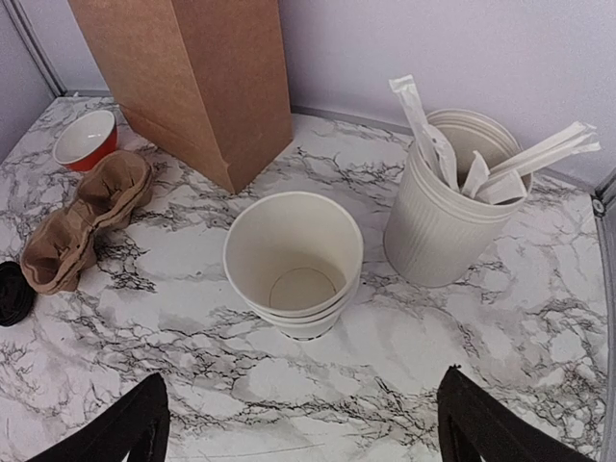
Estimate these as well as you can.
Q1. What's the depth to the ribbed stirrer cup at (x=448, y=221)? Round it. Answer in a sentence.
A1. It's roughly 23 centimetres from the lens.

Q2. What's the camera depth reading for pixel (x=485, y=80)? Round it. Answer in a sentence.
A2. I'd say 37 centimetres.

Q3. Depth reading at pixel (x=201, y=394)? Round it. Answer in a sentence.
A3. That's 29 centimetres.

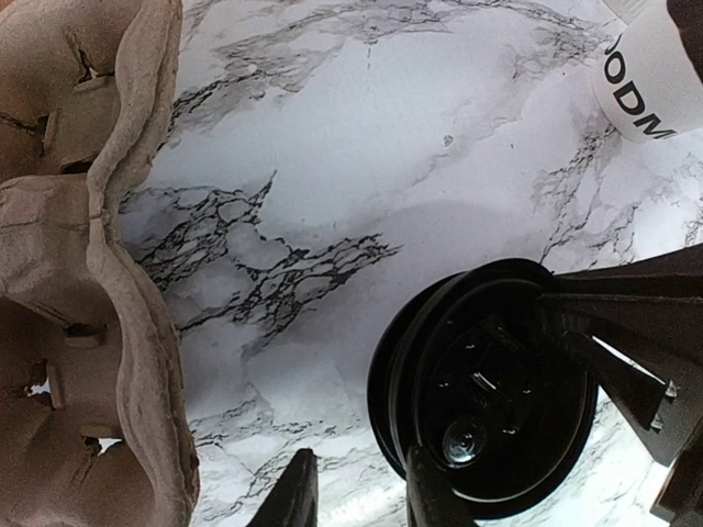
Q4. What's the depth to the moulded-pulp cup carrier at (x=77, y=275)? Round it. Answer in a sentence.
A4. It's roughly 9 centimetres from the lens.

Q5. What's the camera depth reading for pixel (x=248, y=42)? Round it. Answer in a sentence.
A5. I'd say 15 centimetres.

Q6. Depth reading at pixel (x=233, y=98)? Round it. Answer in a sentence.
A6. That's 14 centimetres.

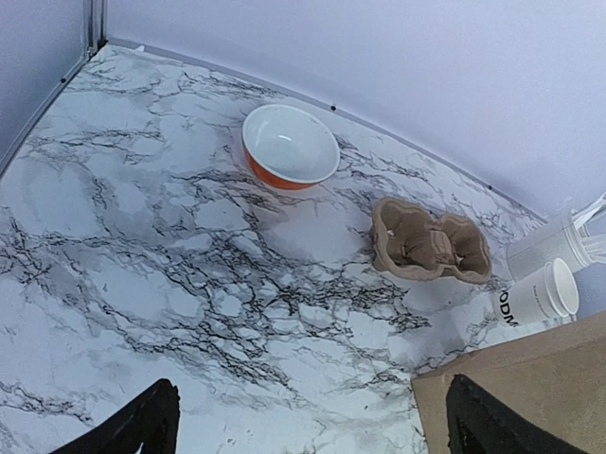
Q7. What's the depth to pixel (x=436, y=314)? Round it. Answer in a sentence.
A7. It's roughly 40 centimetres from the lens.

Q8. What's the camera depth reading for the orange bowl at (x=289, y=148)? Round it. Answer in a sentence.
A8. I'd say 39 centimetres.

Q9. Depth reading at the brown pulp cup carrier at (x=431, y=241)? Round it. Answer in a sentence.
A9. That's 39 centimetres.

